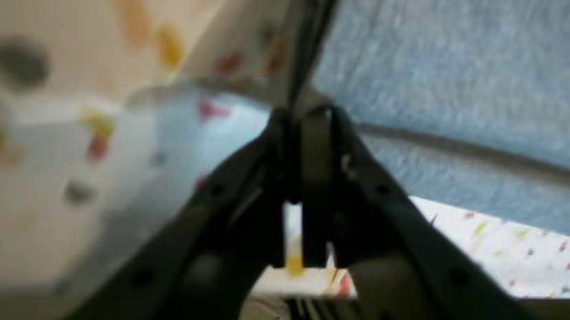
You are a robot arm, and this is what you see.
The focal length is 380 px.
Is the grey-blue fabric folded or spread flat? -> It looks folded, with layered edges visible.
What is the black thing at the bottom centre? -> The gripper
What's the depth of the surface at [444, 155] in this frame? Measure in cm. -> 16.9 cm
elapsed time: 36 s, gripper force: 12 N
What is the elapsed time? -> The elapsed time is 36 s.
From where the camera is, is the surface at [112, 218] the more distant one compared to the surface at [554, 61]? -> no
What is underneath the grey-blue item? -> A white surface with colourful spots
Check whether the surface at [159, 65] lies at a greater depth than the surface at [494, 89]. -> no
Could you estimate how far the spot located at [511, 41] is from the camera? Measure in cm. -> 15.5 cm
